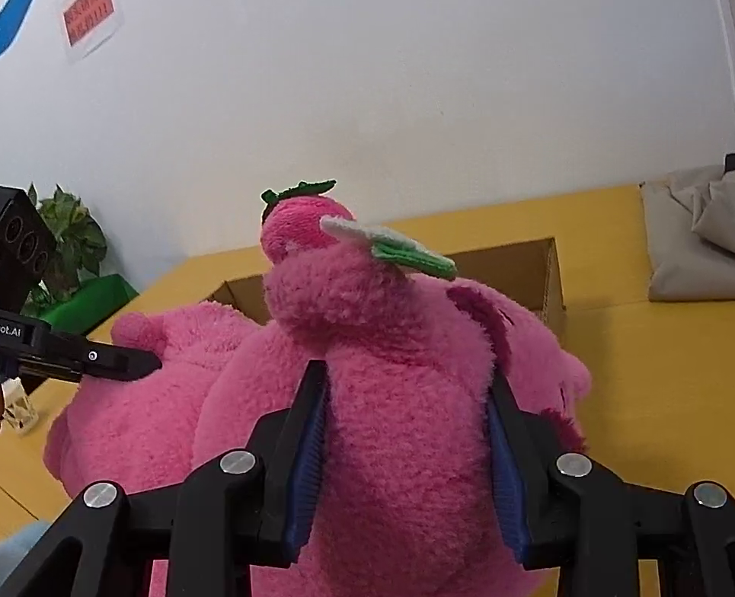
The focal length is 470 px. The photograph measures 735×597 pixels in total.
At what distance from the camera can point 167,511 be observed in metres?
0.070

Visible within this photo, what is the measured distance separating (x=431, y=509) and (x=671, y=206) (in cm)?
61.5

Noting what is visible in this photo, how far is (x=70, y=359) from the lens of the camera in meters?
0.209

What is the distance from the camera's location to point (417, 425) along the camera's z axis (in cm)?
9.4

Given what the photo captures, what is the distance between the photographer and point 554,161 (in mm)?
764

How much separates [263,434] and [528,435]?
0.051 metres

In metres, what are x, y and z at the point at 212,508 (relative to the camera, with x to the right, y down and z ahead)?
(-0.025, 0.033, 0.066)

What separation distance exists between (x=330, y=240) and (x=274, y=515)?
0.064 meters

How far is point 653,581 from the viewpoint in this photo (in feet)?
0.653

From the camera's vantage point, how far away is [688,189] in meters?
0.534

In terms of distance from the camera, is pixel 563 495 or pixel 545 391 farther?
pixel 545 391

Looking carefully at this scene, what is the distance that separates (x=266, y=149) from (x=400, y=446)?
0.954 meters

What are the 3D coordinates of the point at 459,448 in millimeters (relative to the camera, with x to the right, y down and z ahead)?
(19, 31, 93)

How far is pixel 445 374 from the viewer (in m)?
0.101

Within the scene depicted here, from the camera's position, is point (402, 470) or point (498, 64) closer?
point (402, 470)

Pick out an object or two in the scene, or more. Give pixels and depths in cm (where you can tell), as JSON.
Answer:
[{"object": "box", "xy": [544, 275]}, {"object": "strawberry ear ornament", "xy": [300, 221], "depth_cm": 11.2}]

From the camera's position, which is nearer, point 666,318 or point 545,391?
point 545,391

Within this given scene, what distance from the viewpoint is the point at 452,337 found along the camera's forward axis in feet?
0.348
